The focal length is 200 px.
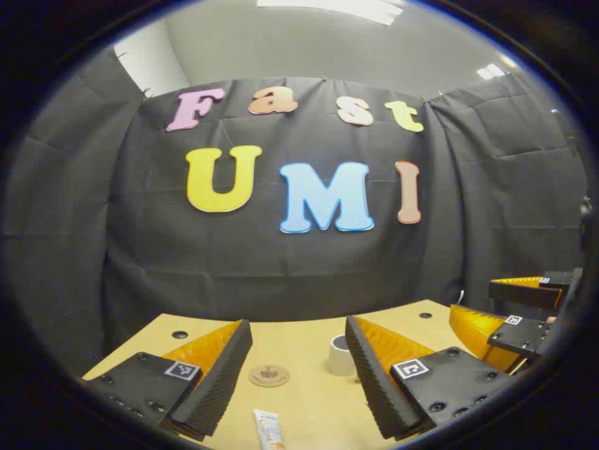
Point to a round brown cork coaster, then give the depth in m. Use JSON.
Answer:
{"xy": [268, 375], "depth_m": 0.374}

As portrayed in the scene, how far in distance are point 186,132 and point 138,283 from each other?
91.0 cm

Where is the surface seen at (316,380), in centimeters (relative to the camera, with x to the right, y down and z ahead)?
(4.5, 43.6, 35.0)

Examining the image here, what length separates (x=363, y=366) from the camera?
0.264 feet

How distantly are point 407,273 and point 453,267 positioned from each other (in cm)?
36.1

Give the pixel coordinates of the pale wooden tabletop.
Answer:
(306, 400)

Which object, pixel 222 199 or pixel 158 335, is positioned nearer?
pixel 158 335

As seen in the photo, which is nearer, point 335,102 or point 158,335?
point 158,335

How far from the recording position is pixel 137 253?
29.21 inches

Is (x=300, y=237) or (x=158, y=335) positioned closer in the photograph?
(x=158, y=335)

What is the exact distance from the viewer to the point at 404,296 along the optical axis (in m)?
0.854

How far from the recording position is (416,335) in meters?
0.507

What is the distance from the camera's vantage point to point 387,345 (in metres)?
0.090

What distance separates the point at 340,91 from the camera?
88.5 cm

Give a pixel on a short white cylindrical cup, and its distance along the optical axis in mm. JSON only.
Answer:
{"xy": [340, 355], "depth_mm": 355}

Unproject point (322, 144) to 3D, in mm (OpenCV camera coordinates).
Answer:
(110, -431, 866)

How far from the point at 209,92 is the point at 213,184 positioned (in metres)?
0.669

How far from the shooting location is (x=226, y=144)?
0.829m

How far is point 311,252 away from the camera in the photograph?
0.841 meters

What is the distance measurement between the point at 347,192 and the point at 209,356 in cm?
86.2
